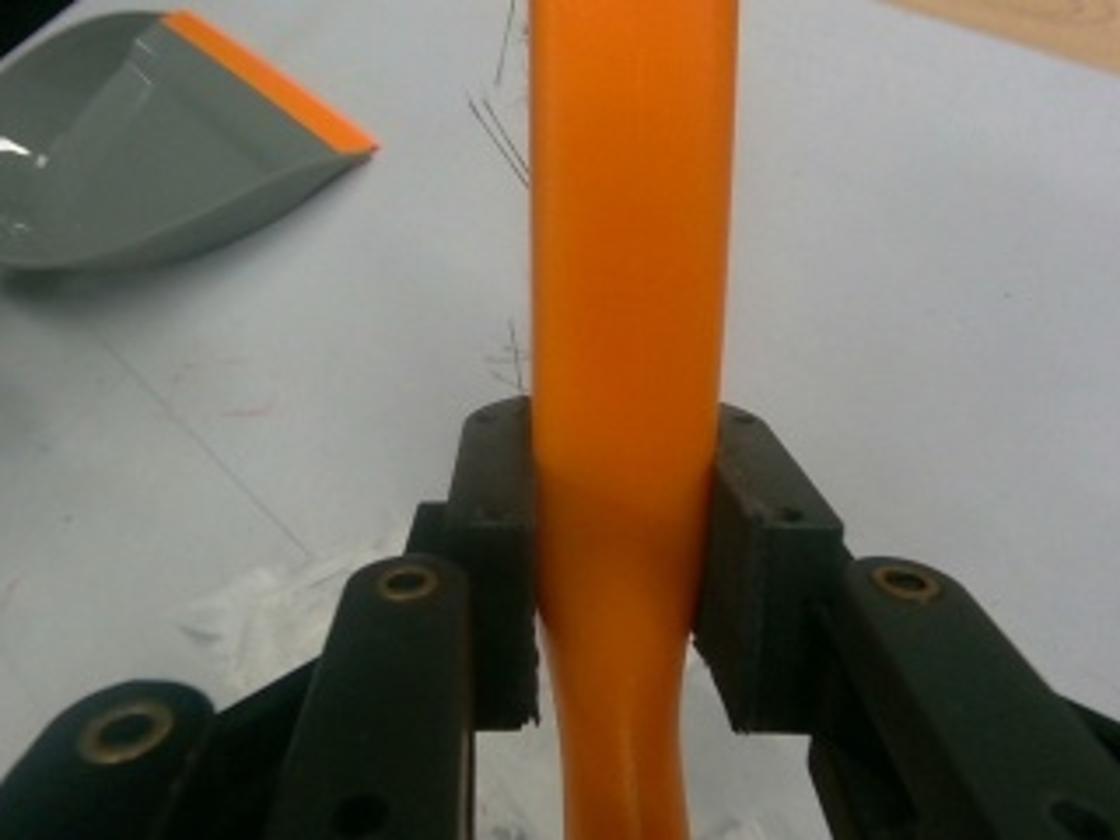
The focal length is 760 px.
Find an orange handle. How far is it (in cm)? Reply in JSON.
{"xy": [631, 57], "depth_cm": 7.7}
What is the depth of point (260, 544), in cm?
24.9
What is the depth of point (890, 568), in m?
0.074
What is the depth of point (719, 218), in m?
0.081
